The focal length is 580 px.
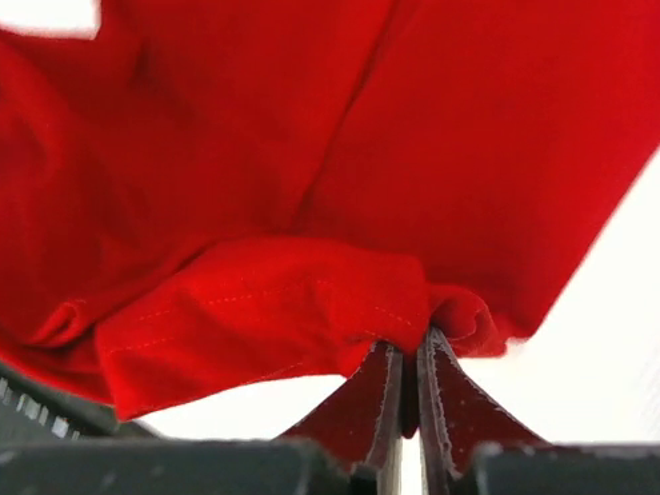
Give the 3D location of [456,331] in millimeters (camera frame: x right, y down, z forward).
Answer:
(31, 21, 138)

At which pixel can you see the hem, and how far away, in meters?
[254,310], 0.144 meters

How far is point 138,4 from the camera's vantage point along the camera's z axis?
226 mm

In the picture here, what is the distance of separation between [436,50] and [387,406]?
15.8 centimetres

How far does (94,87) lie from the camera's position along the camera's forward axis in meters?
0.20

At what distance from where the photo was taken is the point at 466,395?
9.2 cm

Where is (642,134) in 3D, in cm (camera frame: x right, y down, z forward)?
(11.4, -4.2, 19.7)

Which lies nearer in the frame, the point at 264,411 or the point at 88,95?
the point at 88,95

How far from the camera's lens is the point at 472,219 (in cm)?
21.1

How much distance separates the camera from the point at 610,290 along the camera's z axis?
0.20 meters

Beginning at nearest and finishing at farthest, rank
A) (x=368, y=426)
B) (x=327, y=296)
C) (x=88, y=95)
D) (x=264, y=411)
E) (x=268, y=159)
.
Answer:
(x=368, y=426)
(x=327, y=296)
(x=88, y=95)
(x=268, y=159)
(x=264, y=411)

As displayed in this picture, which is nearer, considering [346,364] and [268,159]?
[346,364]

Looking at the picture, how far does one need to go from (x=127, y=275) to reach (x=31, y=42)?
0.07 metres

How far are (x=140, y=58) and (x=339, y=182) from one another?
0.08 metres

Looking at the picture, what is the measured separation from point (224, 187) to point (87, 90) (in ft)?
0.17

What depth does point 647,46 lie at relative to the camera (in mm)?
193

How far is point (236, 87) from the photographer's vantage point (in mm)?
225

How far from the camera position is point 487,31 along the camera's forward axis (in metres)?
0.20
